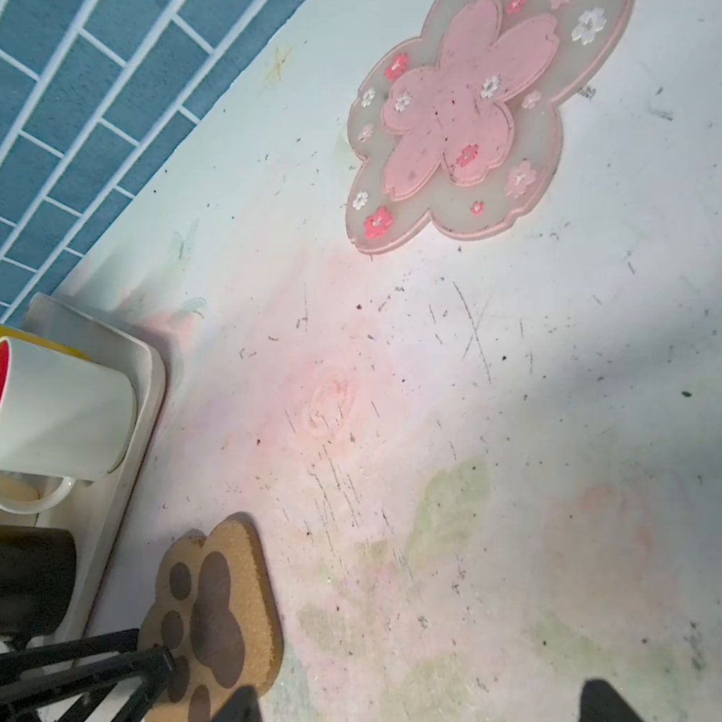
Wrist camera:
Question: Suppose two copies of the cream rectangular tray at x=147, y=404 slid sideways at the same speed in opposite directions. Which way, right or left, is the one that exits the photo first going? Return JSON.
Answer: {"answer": "left"}

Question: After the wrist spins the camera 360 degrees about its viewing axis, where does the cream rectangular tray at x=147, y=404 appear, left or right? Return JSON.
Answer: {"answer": "left"}

